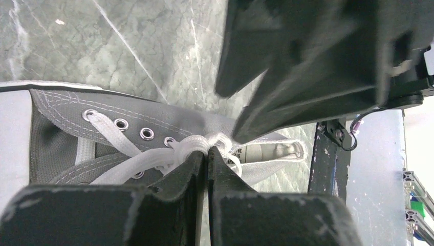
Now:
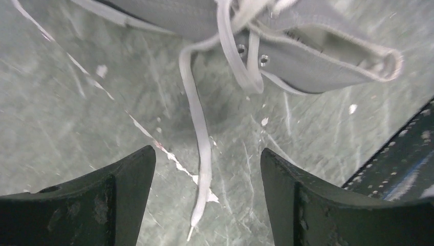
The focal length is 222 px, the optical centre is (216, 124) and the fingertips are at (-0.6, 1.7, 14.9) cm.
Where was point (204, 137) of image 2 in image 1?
out of view
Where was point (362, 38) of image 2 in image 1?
[278, 140]
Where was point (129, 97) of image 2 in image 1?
out of view
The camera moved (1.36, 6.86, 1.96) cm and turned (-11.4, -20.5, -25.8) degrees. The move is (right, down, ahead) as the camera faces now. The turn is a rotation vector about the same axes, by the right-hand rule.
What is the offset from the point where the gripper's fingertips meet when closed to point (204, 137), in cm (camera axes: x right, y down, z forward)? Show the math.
Same point in image 1: out of view, so can't triangulate
Depth by eye ≈ 19.3 cm
Right of the camera = (x - centre x) · depth / focal length = (204 - 216) · 19.3 / 222 = -1.0 cm
Down from the camera = (y - centre y) · depth / focal length = (137 - 124) · 19.3 / 222 = 1.1 cm
Offset = (right, down, depth) - fingertips = (-1.0, 1.1, 19.3) - (-0.6, 1.7, 14.9) = (-0.4, -0.6, 4.4) cm
Between the fingers? no
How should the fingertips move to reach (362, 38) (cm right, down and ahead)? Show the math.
Same point in image 1: (278, 140)
Lens distortion: small
Without the rotation = (278, 140) rotated by (11.4, 20.5, 25.8) degrees = (368, 145)
Disparity in y = 145 - 38 = 107 px
Pixels from centre = 145 - 124 = 21 px
Depth = (focal length · move down - pixels from centre · move ahead) / disparity = (222 · 6.86 - 21 · 1.96) / 107 = (1522.92 - 41.16) / 107 = 1481.76 / 107 = 13.8 cm
Right of the camera = (x - centre x) · depth / focal length = (362 - 216) · 13.8 / 222 = 9.1 cm
Down from the camera = (y - centre y) · depth / focal length = (38 - 124) · 13.8 / 222 = -5.3 cm
Offset = (right, down, depth) - fingertips = (9.1, -5.3, 13.8) - (-0.6, 1.7, 14.9) = (9.7, -7.0, -1.1) cm
Between the fingers? no
